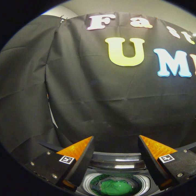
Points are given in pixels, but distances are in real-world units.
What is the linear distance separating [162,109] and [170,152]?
2.268 ft

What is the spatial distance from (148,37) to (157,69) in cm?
37.1

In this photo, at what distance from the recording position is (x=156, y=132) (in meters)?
0.621

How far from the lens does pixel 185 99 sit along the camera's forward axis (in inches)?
20.18

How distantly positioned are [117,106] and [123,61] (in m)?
0.400

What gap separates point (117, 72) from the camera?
2.022ft

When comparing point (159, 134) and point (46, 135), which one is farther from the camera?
point (159, 134)

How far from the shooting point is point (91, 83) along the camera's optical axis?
0.622 metres

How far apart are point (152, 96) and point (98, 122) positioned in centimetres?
48.1

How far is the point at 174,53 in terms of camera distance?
1.551 ft

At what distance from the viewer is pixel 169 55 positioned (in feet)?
1.630

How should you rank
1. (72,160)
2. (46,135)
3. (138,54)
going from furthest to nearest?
(138,54) → (46,135) → (72,160)

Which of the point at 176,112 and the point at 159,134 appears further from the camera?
the point at 159,134

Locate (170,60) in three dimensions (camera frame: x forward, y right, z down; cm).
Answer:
(50.6, 58.4, -39.4)

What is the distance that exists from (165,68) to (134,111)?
19.74 inches

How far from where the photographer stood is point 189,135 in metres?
0.514

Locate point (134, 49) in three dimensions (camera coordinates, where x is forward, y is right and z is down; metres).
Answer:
(0.578, 0.262, -0.459)

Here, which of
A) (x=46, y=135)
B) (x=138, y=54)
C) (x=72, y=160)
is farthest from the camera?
(x=138, y=54)

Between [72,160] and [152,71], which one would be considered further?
[152,71]

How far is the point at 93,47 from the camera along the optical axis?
0.590 metres

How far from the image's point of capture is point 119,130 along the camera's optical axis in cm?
66.1

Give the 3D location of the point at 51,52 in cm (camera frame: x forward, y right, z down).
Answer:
(56.1, -40.7, -41.8)

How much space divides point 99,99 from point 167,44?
83.5cm
